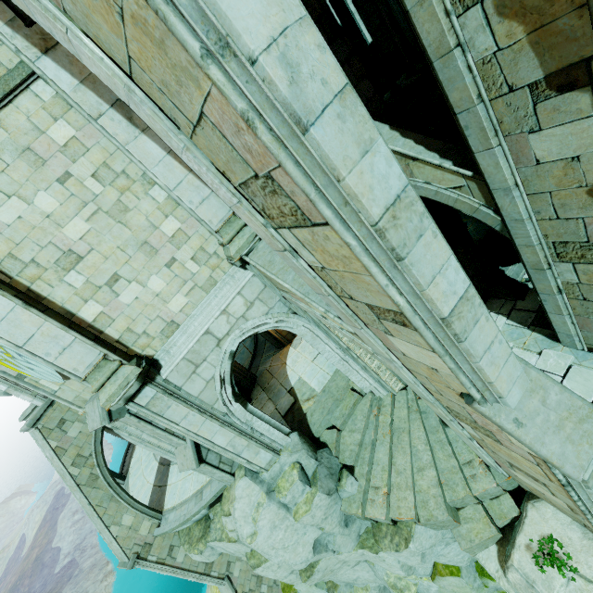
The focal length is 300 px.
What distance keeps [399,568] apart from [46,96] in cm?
1470

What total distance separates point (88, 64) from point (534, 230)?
801cm

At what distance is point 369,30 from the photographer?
35.9 ft

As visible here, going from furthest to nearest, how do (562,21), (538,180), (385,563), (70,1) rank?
1. (385,563)
2. (538,180)
3. (562,21)
4. (70,1)

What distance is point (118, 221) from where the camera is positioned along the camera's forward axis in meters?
6.37

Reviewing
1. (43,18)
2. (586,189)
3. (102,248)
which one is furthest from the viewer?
(102,248)

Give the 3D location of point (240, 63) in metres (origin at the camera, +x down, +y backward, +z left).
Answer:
(-1.41, -1.79, 0.34)

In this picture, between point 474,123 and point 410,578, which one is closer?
point 474,123

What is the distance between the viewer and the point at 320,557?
884 centimetres

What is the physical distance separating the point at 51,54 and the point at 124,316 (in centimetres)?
491

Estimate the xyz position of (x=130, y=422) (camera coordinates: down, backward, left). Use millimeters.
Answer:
(3123, -7375, 4137)

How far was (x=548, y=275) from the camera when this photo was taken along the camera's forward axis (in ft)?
23.2

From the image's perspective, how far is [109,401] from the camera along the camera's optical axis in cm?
622

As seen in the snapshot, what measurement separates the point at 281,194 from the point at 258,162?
341mm

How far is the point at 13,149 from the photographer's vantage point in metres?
5.46

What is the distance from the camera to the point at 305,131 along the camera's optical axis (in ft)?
6.44

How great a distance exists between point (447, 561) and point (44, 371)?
12106mm

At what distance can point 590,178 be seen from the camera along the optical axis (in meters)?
4.91

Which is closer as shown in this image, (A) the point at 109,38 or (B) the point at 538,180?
(A) the point at 109,38

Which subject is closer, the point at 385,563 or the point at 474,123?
the point at 474,123

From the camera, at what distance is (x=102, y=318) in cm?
655

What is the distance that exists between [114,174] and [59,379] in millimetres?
4645

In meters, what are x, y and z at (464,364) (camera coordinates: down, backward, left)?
(0.78, -3.38, -1.92)
